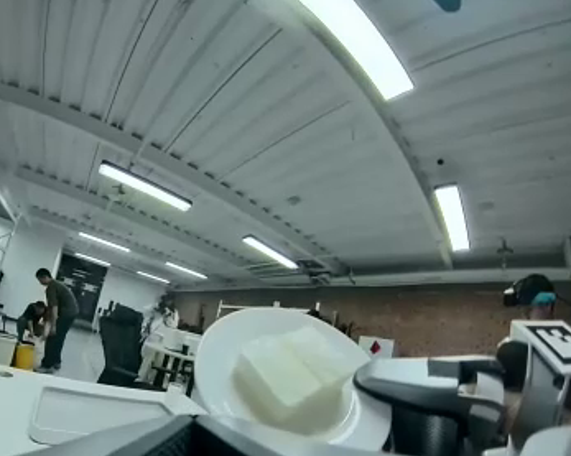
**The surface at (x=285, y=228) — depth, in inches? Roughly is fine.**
About 115 inches.

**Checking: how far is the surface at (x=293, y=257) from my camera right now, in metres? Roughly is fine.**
About 3.62 metres.

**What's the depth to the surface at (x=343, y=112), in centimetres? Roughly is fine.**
About 161 centimetres.

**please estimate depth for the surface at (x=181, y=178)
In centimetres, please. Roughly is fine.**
About 205 centimetres.

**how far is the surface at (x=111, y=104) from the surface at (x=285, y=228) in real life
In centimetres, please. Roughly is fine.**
About 208 centimetres.

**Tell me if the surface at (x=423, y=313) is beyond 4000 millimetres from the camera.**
No.

